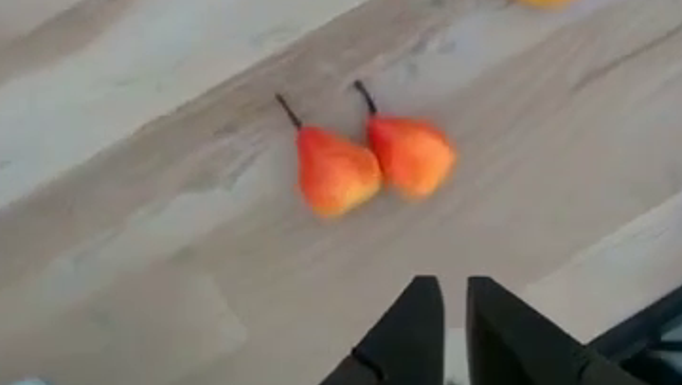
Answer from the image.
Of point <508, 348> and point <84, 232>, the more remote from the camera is point <84, 232>.
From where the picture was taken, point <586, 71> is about 24.6 centimetres away.
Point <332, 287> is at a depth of 25.8 centimetres.
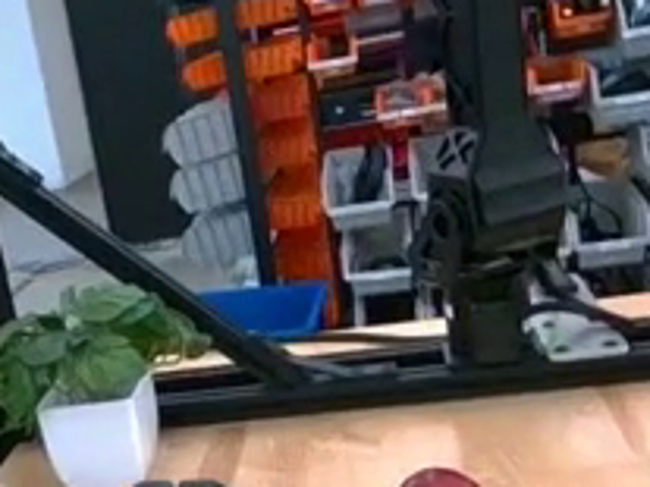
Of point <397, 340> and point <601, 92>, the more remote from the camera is point <601, 92>.
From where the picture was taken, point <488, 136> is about 69.6 centimetres away.
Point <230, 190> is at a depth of 288.5 centimetres.
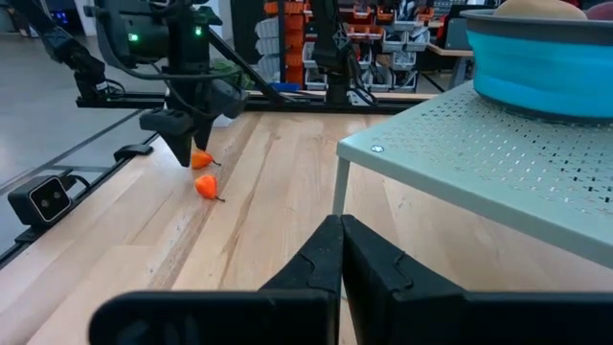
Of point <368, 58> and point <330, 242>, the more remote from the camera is point <368, 58>.
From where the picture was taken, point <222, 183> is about 46.5 centimetres away.
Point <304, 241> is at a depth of 35.9 centimetres.
